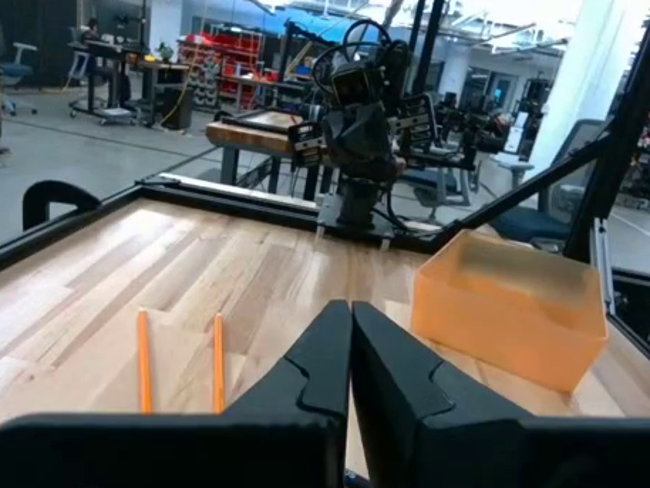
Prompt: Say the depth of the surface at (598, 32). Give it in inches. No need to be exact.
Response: That's 131 in.

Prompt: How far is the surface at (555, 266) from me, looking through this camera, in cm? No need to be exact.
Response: That's 64 cm.

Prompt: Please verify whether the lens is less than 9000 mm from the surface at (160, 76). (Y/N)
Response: Y

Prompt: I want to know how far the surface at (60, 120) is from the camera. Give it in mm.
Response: Estimated at 4393 mm.

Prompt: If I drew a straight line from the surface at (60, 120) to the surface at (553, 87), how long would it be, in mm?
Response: Close to 4419 mm.

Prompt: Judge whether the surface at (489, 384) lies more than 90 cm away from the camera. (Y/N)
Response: N

